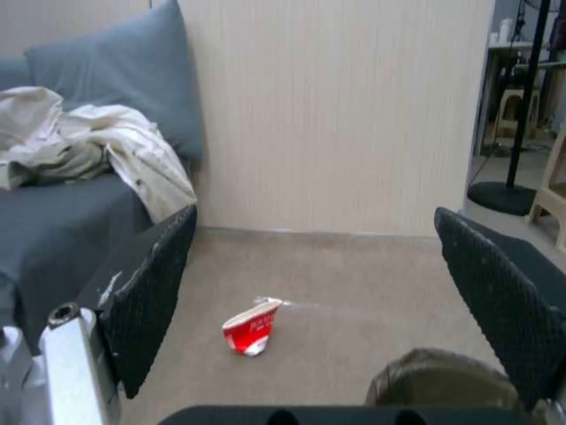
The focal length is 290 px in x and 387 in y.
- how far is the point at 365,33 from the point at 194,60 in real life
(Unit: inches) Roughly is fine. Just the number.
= 26
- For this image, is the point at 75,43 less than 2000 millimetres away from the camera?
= yes
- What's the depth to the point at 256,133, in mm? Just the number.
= 1175
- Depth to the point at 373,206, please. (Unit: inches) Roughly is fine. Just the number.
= 48
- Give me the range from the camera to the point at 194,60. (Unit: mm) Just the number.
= 1120
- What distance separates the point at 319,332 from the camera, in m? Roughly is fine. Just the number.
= 0.78
